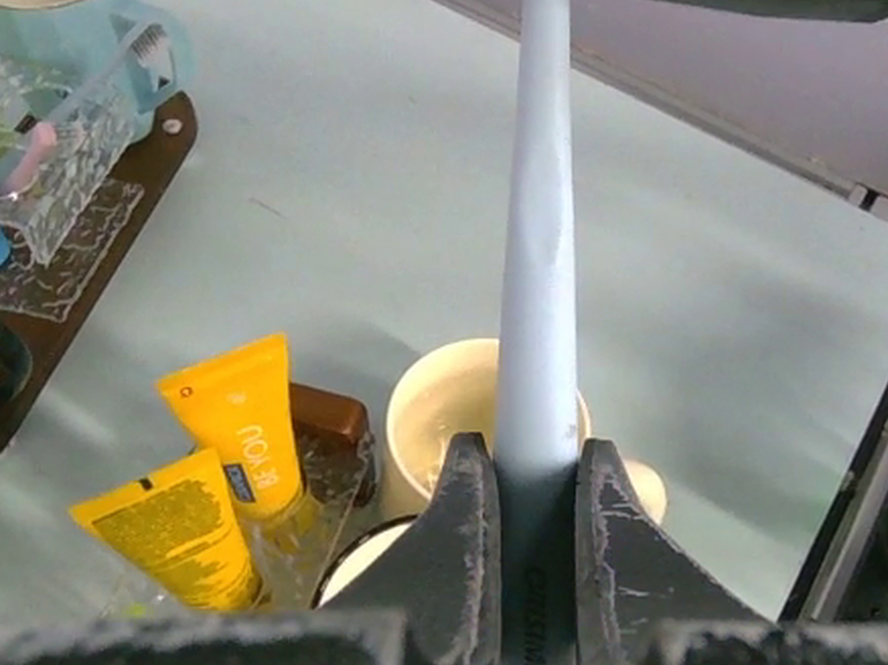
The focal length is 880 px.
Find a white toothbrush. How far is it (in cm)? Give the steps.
Position in the image: (534, 457)
Opposite edges: (497, 387), (576, 387)
Size in the image = 576 − 497 = 79 px
True size ≈ 1.1 cm
Depth = focal length × true size / size in the image = 880 × 1.1 / 79 = 12.3 cm
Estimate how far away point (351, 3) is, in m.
0.688
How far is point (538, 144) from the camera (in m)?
0.130
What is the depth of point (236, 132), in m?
0.590
